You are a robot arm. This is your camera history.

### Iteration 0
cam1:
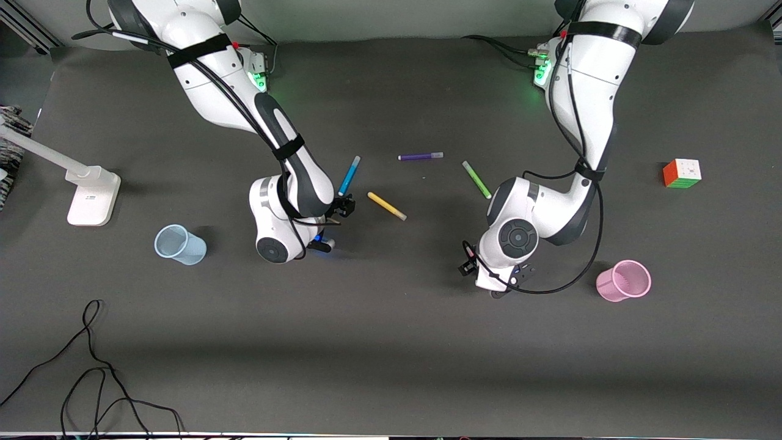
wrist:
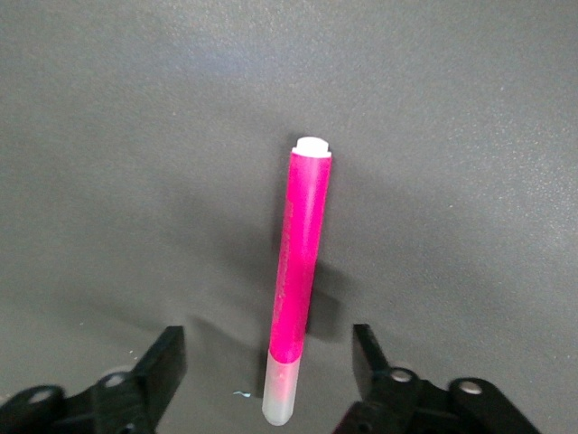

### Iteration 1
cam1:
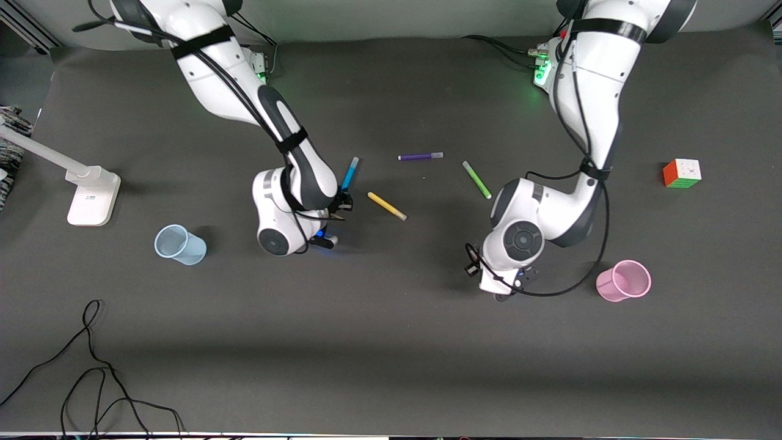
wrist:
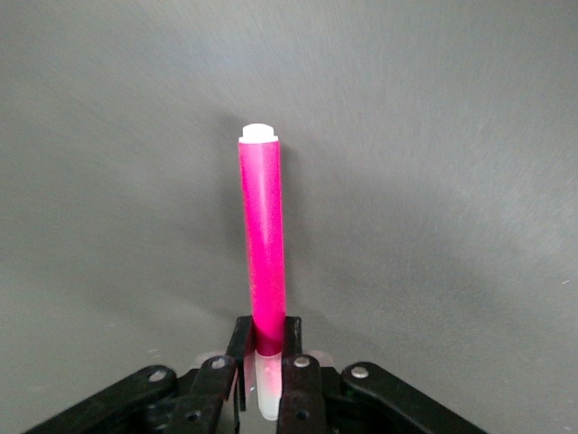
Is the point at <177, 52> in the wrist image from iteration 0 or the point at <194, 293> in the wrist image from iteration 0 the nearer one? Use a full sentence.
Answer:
Of the two, the point at <177, 52> in the wrist image from iteration 0 and the point at <194, 293> in the wrist image from iteration 0, the one nearest the camera is the point at <177, 52> in the wrist image from iteration 0.
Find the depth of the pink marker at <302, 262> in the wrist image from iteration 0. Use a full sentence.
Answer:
From the look of it, the pink marker at <302, 262> in the wrist image from iteration 0 is 5.4 inches from the camera.
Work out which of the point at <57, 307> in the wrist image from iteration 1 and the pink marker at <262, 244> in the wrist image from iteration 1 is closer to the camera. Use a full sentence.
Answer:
Measured from the camera, the closer of the point at <57, 307> in the wrist image from iteration 1 and the pink marker at <262, 244> in the wrist image from iteration 1 is the pink marker at <262, 244> in the wrist image from iteration 1.
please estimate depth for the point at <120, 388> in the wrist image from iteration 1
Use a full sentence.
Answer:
The photo places the point at <120, 388> in the wrist image from iteration 1 at a depth of 4.1 inches.
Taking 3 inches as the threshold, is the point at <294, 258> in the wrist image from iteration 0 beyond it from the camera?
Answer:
yes
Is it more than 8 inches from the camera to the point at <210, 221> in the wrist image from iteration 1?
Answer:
no
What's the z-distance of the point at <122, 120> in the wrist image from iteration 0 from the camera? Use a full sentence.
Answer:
In camera coordinates, the point at <122, 120> in the wrist image from iteration 0 has a depth of 5.5 inches.
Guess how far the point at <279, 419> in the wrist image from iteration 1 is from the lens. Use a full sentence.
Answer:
In camera coordinates, the point at <279, 419> in the wrist image from iteration 1 has a depth of 3.3 inches.
